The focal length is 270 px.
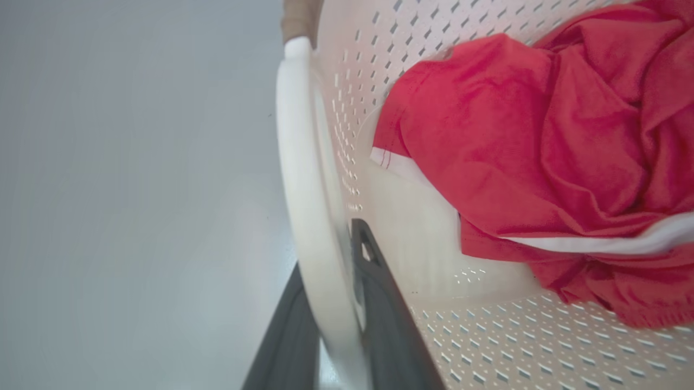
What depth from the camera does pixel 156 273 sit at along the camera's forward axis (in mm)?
295

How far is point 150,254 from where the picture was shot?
30.1cm

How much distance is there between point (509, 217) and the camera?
182 mm

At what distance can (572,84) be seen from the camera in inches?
6.79

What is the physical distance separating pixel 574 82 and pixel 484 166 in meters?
0.082

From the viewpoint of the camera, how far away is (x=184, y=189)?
0.952 ft

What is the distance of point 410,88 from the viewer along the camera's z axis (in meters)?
0.193

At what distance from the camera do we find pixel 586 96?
0.172m

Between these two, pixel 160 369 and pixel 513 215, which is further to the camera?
pixel 160 369

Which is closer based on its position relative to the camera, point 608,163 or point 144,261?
point 608,163

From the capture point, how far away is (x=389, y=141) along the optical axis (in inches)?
7.84

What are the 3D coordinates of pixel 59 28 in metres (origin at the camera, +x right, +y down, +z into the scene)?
(-0.347, -0.194, 0.299)

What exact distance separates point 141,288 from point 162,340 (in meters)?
0.065

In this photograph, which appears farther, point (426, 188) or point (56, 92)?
point (56, 92)

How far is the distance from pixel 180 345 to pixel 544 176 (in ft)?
1.235

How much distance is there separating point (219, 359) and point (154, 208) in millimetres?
183

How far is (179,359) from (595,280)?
0.385m

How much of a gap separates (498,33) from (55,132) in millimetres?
479

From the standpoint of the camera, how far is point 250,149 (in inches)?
10.46

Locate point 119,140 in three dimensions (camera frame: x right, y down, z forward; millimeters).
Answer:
(-268, -57, 308)

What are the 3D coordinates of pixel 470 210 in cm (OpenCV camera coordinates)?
(9.1, 1.7, 19.0)
